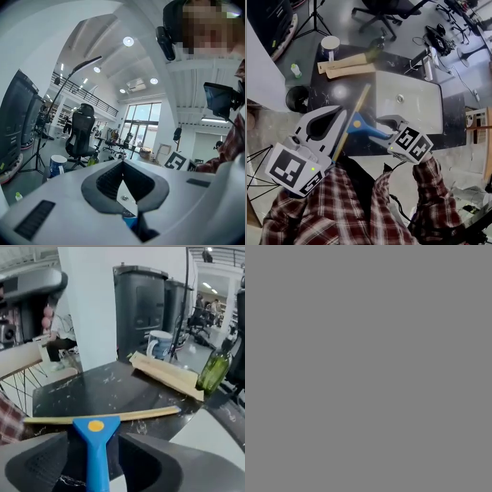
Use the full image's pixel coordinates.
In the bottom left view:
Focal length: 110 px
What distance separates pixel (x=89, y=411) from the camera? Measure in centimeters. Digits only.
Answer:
20.9
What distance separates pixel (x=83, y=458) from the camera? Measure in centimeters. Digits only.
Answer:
12.9
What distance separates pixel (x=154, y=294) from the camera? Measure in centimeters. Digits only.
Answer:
94.3
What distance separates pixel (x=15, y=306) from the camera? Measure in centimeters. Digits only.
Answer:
10.3
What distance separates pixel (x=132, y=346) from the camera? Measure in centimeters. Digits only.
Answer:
110.8
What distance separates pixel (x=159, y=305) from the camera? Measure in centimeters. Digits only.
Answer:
103.8
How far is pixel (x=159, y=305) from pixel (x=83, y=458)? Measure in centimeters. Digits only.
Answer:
127.4
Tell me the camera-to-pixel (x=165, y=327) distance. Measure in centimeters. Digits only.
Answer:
146.1
